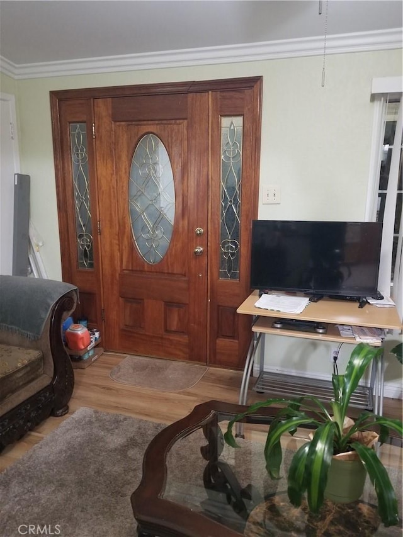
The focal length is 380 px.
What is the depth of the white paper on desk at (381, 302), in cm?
222.3
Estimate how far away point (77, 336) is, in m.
2.938
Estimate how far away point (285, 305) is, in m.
2.195
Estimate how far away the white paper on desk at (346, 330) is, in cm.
210.7
